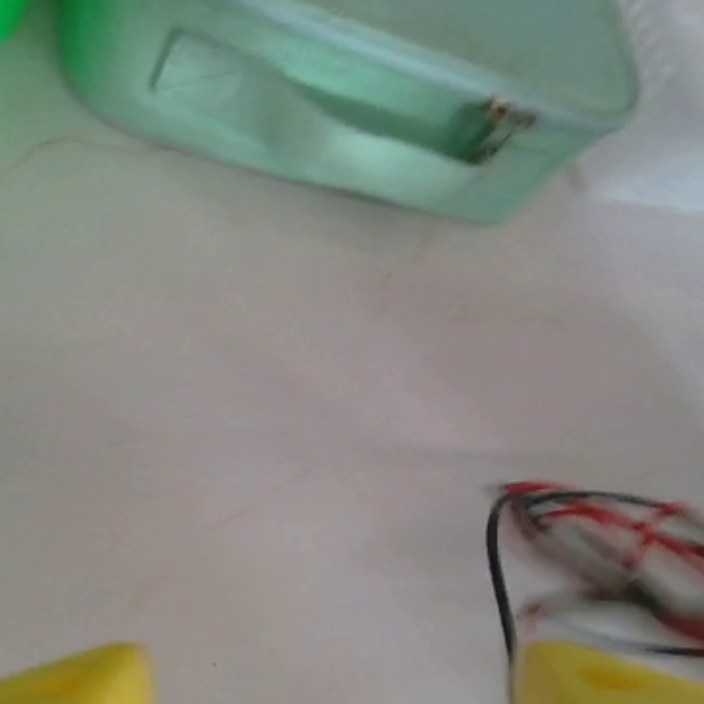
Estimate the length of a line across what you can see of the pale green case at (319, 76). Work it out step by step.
True size ≈ 25.5 cm
Edge pixels: (69, 76), (634, 76)
Size in pixels = 634 - 69 = 565 px
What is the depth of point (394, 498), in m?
0.315
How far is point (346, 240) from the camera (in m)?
0.358
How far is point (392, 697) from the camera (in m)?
0.280
